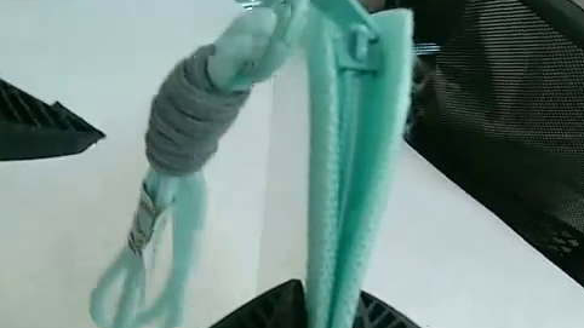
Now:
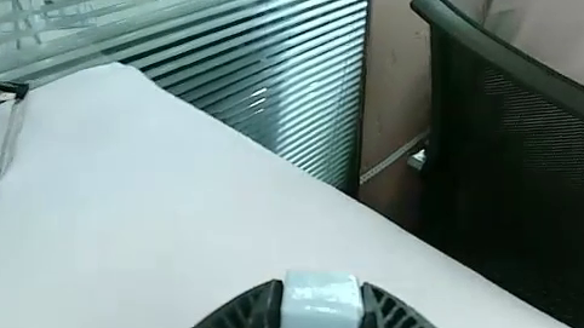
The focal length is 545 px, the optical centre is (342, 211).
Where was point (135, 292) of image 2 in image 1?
[39, 62]
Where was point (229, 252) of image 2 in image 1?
[148, 57]
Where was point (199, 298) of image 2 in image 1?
[111, 87]
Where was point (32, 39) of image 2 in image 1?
out of view
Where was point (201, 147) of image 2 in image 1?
out of view
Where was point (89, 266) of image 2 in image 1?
out of view
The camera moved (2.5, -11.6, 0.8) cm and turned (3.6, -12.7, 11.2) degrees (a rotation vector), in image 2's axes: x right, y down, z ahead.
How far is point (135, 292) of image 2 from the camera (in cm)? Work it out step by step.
In image 1: (39, 62)
Lens distortion: small
Corrected for the turn = (39, 62) rotated by (-3.6, 12.7, -11.2) degrees = (167, 154)
Disparity in y = 154 - 292 = -138 px
Pixels from centre = 154 - 211 = -57 px
Depth = (focal length * move down - pixels from centre * move ahead) / disparity = (545 * (-11.6) - (-57) * 0.8) / (-138) = (-6322 - (-45.6)) / (-138) = -6276.4 / (-138) = 45.5 cm
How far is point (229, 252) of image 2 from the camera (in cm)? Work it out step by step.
In image 1: (148, 57)
Lens distortion: small
Corrected for the turn = (148, 57) rotated by (-3.6, 12.7, -11.2) degrees = (256, 127)
Disparity in y = 127 - 252 = -125 px
Pixels from centre = 127 - 211 = -84 px
Depth = (focal length * move down - pixels from centre * move ahead) / disparity = (545 * (-11.6) - (-84) * 0.8) / (-125) = (-6322 - (-67.2)) / (-125) = -6254.8 / (-125) = 50.0 cm
